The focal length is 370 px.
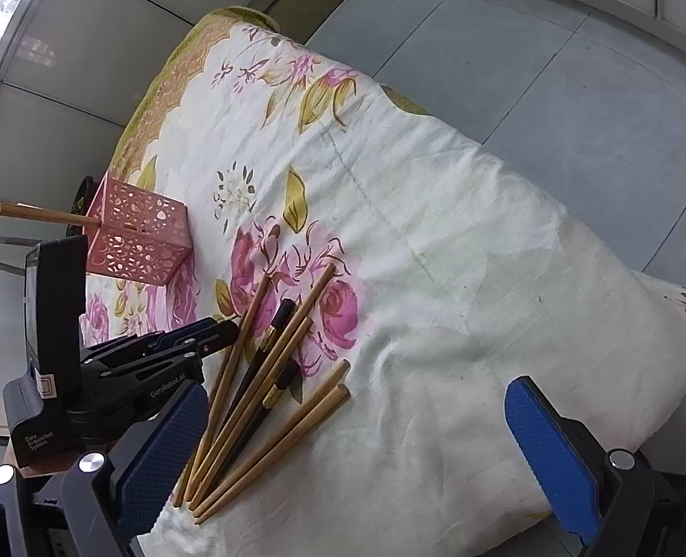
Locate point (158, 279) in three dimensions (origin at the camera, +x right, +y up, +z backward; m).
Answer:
(-0.198, -0.001, -0.363)

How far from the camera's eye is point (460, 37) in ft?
1.831

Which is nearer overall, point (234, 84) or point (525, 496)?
point (525, 496)

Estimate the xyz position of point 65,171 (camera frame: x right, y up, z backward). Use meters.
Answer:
(-0.947, 0.364, -0.954)

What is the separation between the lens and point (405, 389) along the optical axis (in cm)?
18.5

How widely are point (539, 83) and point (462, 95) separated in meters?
0.135

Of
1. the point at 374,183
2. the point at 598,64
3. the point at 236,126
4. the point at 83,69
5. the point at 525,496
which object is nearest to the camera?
the point at 525,496

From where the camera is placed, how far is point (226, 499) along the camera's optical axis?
25.6 cm

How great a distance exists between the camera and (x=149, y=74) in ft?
3.076

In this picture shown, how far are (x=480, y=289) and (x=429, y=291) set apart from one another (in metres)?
0.027

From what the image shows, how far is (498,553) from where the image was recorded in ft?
1.283

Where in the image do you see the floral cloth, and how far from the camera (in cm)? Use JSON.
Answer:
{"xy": [454, 256], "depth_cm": 17.8}

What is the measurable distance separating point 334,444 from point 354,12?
0.936 m

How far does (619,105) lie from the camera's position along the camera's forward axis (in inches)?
14.91

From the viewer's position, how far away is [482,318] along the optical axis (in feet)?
0.539

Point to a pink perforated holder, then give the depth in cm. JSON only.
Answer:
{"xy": [143, 244], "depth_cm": 31.3}

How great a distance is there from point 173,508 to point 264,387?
225 millimetres

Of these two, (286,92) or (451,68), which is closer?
(286,92)

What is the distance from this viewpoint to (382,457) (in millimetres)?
185
